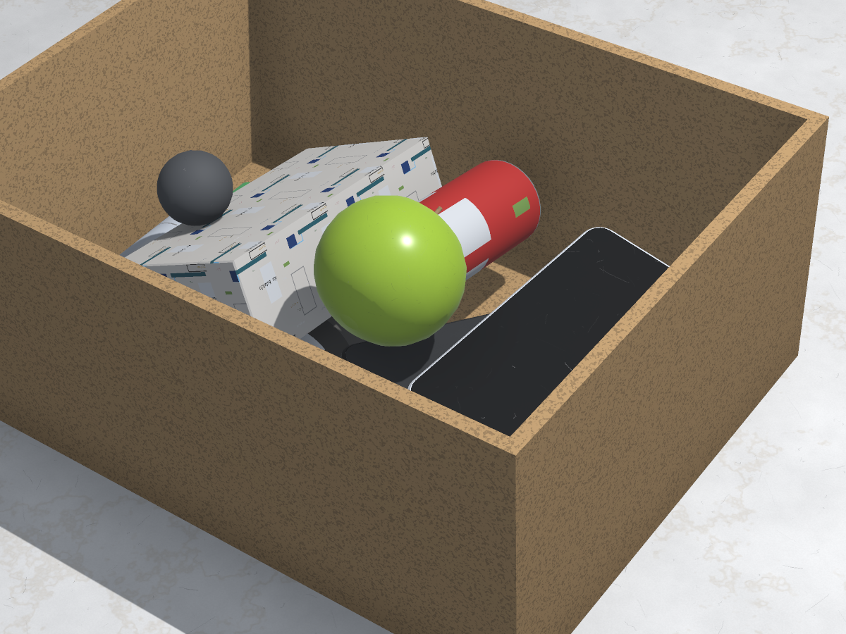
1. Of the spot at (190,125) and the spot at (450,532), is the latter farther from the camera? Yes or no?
no
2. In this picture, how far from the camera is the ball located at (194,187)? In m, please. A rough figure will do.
1.02
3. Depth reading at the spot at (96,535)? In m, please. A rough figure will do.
1.00
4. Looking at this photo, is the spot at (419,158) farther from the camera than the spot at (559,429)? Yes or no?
yes
